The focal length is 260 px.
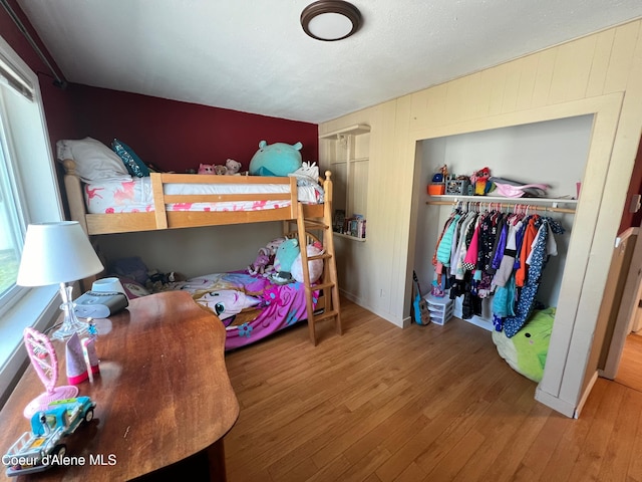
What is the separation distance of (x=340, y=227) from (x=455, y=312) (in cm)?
167

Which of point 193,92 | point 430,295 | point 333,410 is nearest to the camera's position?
point 333,410

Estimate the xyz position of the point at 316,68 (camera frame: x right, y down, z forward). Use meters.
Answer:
(-0.03, -1.21, 1.86)

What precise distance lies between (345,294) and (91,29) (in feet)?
10.5

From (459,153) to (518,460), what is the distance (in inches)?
99.4

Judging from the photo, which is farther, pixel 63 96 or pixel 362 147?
pixel 362 147

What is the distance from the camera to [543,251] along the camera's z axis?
197 cm

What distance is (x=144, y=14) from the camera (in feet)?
4.27

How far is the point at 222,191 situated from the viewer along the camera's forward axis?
82.3 inches

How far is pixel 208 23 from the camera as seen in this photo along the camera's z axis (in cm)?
136

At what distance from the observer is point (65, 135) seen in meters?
1.92

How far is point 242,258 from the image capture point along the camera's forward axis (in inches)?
134

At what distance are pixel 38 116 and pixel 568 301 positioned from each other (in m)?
3.30

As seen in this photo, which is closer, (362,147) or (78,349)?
(78,349)

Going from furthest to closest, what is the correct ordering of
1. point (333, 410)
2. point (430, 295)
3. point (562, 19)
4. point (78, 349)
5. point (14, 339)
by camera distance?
point (430, 295) > point (333, 410) > point (562, 19) > point (14, 339) > point (78, 349)

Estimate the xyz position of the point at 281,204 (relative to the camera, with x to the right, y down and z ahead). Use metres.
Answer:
(-0.36, -0.33, 2.39)

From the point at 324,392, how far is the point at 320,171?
8.77 feet

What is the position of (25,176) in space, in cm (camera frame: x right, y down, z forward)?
(-166, -36, 149)

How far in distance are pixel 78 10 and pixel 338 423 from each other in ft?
8.68

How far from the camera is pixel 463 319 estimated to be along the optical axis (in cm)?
296

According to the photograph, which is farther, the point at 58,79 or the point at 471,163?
the point at 471,163

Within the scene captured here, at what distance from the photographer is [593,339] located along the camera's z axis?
5.38ft

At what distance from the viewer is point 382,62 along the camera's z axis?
1773 mm
